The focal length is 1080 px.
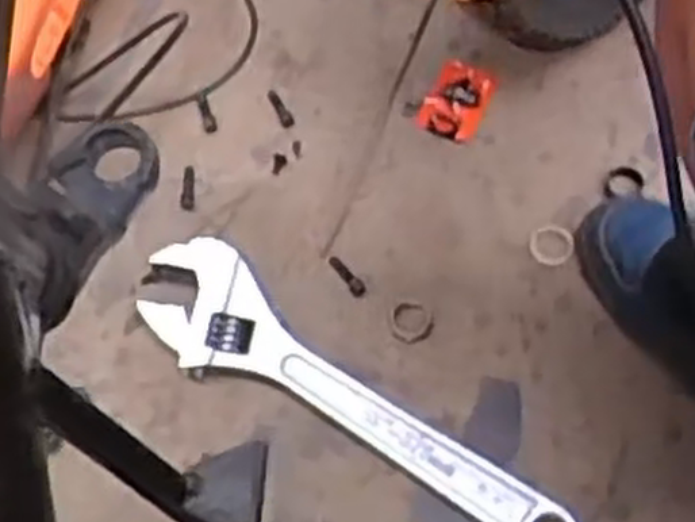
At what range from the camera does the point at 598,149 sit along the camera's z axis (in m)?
0.862

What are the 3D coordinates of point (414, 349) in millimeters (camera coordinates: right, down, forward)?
(49, 65, 795)

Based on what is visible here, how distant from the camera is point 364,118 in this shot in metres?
0.888

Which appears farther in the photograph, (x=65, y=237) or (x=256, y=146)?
(x=256, y=146)

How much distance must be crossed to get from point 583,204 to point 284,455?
297 mm

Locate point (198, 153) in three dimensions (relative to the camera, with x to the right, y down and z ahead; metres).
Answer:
(-0.122, -0.088, 0.887)

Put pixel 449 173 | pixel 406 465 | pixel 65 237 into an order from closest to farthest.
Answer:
pixel 65 237
pixel 406 465
pixel 449 173

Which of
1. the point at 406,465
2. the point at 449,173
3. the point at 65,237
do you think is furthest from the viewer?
the point at 449,173

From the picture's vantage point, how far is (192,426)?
78.2 centimetres

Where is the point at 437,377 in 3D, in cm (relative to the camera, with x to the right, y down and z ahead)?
(6.5, 8.4, 78.4)

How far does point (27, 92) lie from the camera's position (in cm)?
86.6

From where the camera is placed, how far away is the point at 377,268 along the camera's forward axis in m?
0.823

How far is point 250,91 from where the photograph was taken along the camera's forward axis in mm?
911

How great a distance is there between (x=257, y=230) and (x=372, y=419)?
182mm

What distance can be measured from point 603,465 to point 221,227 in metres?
0.341

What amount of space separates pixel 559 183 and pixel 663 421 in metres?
0.205

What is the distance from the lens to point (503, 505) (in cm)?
72.7

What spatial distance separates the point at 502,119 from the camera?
877 millimetres

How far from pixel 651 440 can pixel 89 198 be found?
425mm

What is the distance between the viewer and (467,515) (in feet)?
2.404

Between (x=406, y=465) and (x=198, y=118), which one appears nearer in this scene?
(x=406, y=465)

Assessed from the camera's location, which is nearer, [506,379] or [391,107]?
[506,379]

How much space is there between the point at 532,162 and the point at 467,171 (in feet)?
0.180
